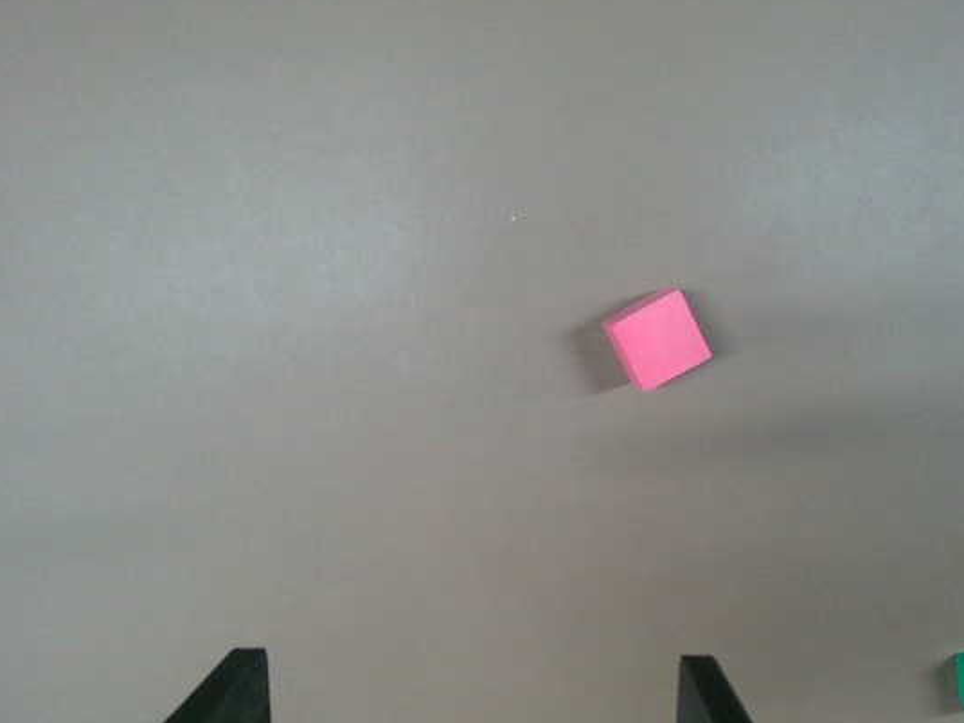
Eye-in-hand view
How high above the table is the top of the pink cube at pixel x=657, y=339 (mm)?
58

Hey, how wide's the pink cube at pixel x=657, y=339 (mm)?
61

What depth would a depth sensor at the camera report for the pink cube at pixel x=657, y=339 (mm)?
535

